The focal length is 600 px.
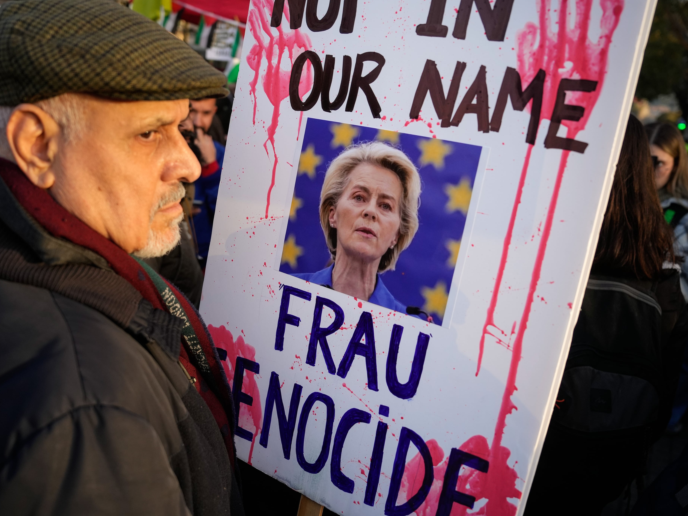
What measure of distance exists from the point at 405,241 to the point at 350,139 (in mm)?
263

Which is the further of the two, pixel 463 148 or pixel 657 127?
pixel 657 127

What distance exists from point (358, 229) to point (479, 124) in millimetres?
349

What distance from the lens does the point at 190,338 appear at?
110cm

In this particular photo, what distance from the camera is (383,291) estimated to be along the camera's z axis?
4.36 feet

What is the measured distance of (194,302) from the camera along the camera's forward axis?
2.54 meters

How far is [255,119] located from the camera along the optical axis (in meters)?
1.50

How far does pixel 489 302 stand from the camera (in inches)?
47.1

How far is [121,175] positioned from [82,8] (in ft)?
0.86

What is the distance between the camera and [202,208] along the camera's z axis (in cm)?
308

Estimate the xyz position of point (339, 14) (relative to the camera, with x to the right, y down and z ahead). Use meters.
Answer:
(-0.01, -0.55, 1.36)

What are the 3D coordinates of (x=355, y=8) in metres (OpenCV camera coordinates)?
(0.02, -0.55, 1.34)

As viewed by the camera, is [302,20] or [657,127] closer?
[302,20]

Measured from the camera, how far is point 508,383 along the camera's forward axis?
3.91 feet

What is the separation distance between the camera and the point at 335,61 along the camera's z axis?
137 centimetres

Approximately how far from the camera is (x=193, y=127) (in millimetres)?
2806

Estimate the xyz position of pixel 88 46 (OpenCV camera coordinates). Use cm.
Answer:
(-38, -31, 87)

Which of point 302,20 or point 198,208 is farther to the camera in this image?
point 198,208

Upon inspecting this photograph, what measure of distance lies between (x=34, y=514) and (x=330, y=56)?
3.52ft

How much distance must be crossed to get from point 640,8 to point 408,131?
1.50ft

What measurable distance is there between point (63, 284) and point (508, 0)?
93cm

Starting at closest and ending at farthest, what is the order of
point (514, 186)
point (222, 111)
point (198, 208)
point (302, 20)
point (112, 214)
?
point (112, 214) → point (514, 186) → point (302, 20) → point (198, 208) → point (222, 111)

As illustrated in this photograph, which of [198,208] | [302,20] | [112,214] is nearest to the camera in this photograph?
[112,214]
